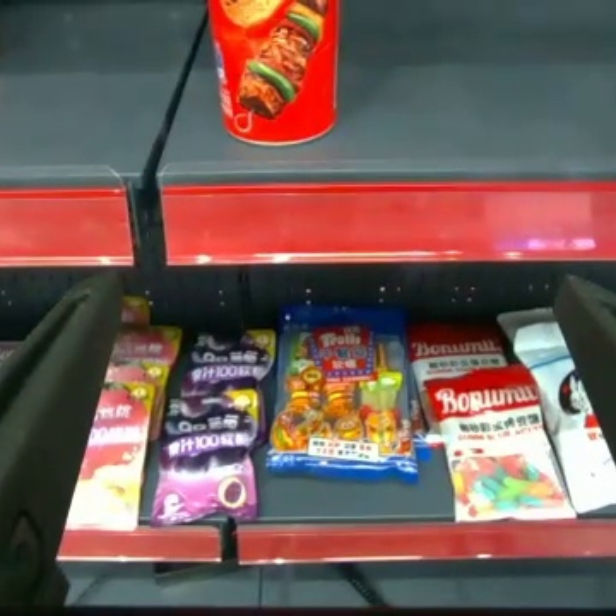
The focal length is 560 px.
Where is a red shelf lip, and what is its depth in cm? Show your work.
Pixel: (490, 218)
Edges: (505, 182), (506, 261)
Size in the image = √((506 − 505)² + (261 − 182)²) = 79 px
Real size ≈ 4.7 cm
Depth = focal length × real size / size in the image = 560 × 4.7 / 79 = 33.3 cm
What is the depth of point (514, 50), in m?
0.42
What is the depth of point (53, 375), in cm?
9.0
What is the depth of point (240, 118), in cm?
33.0
